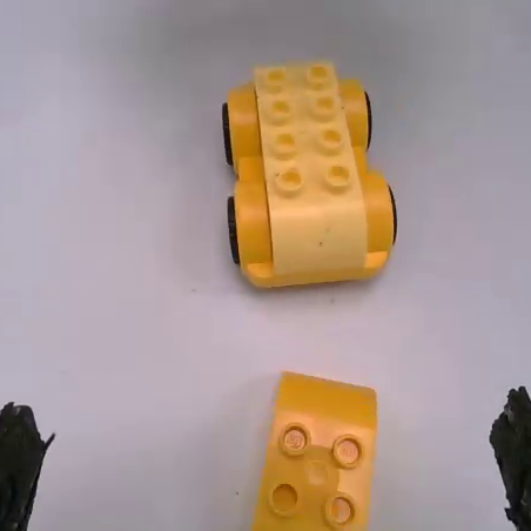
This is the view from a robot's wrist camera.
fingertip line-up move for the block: right by 0.017 m, down by 0.041 m
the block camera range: 0.135 m
